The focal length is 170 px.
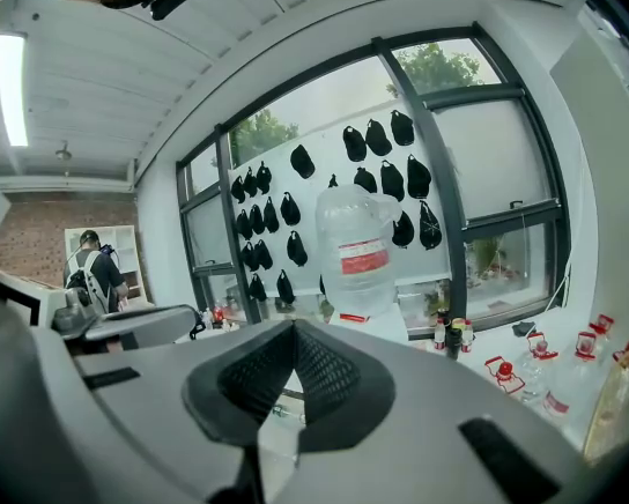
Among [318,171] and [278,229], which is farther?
[278,229]

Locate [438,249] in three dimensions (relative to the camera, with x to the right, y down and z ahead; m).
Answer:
(0.773, -0.006, 0.974)

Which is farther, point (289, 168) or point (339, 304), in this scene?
point (289, 168)

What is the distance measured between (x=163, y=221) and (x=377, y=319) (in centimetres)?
237.4

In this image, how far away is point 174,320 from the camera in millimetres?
122

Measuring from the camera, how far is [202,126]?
1.366 metres

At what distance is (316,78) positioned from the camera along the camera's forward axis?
1.034 m

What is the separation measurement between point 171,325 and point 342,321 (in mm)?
611

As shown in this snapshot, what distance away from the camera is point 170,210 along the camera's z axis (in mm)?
1727

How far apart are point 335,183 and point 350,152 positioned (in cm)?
23.7

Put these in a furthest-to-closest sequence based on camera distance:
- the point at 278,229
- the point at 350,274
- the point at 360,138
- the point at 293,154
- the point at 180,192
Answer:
the point at 180,192, the point at 278,229, the point at 293,154, the point at 360,138, the point at 350,274

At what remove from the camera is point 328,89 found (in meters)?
1.034

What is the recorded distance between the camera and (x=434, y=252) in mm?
989

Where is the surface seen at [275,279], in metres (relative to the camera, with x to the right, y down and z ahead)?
(-0.336, 0.240, 1.497)

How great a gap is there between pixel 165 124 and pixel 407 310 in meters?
2.995

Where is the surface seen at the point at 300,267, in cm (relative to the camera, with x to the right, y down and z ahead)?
(-11.4, 12.5, 138.3)

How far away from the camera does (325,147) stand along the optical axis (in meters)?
1.126

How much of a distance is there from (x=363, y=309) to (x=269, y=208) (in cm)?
109.6

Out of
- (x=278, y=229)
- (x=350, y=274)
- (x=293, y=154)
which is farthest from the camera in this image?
(x=278, y=229)

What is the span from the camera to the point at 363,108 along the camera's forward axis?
38.43 inches

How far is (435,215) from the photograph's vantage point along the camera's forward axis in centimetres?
93.3

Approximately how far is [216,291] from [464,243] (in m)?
2.344

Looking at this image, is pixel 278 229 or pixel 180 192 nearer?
pixel 278 229
